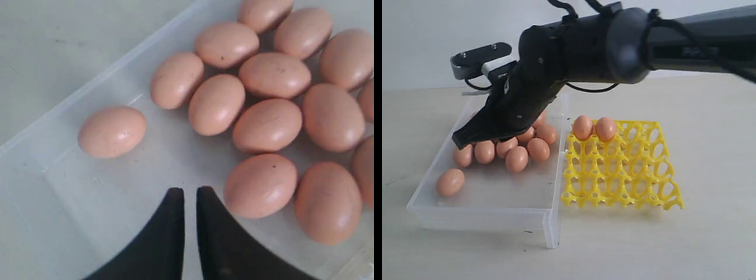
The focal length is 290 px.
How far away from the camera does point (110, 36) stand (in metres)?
0.313

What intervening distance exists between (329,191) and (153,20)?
239 mm

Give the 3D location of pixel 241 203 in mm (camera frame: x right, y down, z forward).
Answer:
(39, 53, 206)

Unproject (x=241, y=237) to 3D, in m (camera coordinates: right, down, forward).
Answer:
(0.015, 0.030, 0.079)

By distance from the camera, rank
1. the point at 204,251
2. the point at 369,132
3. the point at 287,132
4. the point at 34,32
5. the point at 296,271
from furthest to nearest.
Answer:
the point at 34,32, the point at 369,132, the point at 287,132, the point at 204,251, the point at 296,271

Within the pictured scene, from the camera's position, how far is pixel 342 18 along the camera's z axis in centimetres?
29.5

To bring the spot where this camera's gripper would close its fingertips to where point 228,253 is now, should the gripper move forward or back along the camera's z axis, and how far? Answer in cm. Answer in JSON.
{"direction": "back", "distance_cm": 4.9}

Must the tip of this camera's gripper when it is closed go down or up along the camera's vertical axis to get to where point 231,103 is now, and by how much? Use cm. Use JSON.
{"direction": "up", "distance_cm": 5.4}

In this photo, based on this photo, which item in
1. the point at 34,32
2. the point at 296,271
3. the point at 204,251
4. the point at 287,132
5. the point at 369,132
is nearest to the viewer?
the point at 296,271

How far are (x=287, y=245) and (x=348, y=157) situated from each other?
0.090 meters

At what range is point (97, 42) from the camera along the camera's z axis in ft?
1.021

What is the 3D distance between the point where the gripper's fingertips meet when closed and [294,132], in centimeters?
13.2

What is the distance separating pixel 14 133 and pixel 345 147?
11.61 inches

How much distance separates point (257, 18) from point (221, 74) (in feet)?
0.191

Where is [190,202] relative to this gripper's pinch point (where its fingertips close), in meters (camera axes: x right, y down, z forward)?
(0.002, 0.031, 0.131)

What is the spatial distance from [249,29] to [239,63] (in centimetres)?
3.0

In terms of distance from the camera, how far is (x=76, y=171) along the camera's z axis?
0.269 metres

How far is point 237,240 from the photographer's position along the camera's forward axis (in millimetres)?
77

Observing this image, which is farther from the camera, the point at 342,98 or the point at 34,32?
the point at 34,32

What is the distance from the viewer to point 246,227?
241mm

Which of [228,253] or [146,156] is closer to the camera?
[228,253]

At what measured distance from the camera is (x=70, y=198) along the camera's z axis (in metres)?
0.262

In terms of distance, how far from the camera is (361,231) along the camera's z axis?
0.234 meters

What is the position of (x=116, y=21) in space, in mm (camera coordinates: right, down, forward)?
(-76, -118, 318)

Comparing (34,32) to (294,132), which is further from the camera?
(34,32)

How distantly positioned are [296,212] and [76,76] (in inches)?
9.56

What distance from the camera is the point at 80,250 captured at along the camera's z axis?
248 mm
